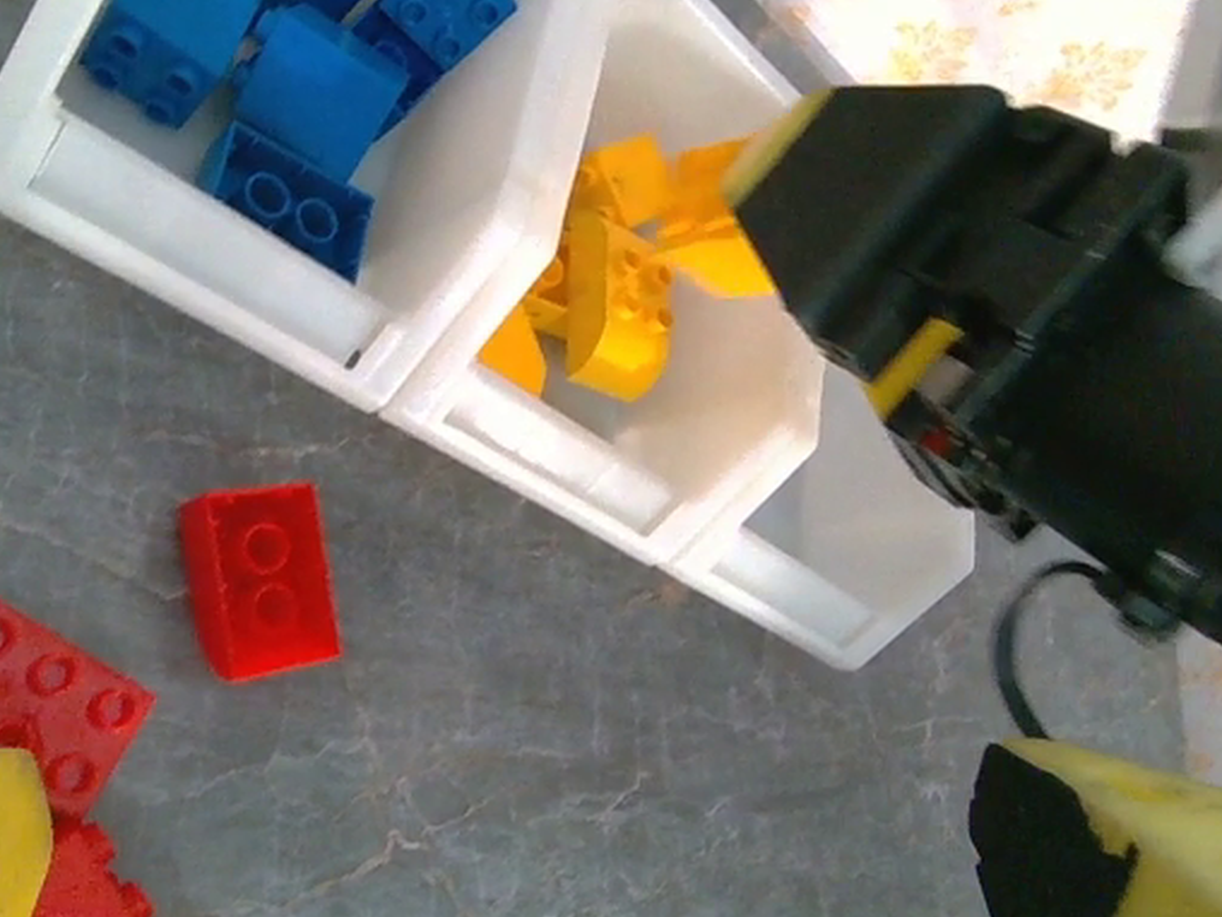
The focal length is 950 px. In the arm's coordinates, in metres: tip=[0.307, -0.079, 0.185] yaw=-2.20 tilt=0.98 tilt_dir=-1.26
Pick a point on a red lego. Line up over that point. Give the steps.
Red lego: pixel (253, 549)
Spot straight below the gripper: (45, 755)
Gap right in the picture ≈ 0.045 m
Gap up in the picture ≈ 0.050 m
Picture right, in the arm's axes = (cos(yaw), sin(yaw)) = (cos(-2.20), sin(-2.20)) = (-0.589, -0.808)
Picture up, in the arm's axes = (-sin(yaw), cos(yaw)) = (0.808, -0.589)
Move = gap right * picture right + gap up * picture up = 0.045 * (-0.589, -0.808) + 0.050 * (0.808, -0.589) = (0.014, -0.066) m
Target = tip + move = (0.307, -0.079) + (0.014, -0.066) = (0.321, -0.145) m
Distance to move = sqrt(0.014^2 + (-0.066)^2) = 0.067 m
Lined up to begin with (within 0.02 m)? 0.067 >= 0.02, so no
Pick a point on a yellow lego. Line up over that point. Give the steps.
Yellow lego: pixel (617, 309)
Spot straight below the gripper: (45, 755)
Gap right in the picture ≈ 0.156 m
Gap up in the picture ≈ 0.138 m
Picture right, in the arm's axes = (cos(yaw), sin(yaw)) = (cos(-2.20), sin(-2.20)) = (-0.589, -0.808)
Picture up, in the arm's axes = (-sin(yaw), cos(yaw)) = (0.808, -0.589)
Move = gap right * picture right + gap up * picture up = 0.156 * (-0.589, -0.808) + 0.138 * (0.808, -0.589) = (0.020, -0.207) m
Target = tip + move = (0.307, -0.079) + (0.020, -0.207) = (0.327, -0.286) m
Distance to move = sqrt(0.020^2 + (-0.207)^2) = 0.208 m
Lined up to begin with (within 0.02 m)? 0.208 >= 0.02, so no
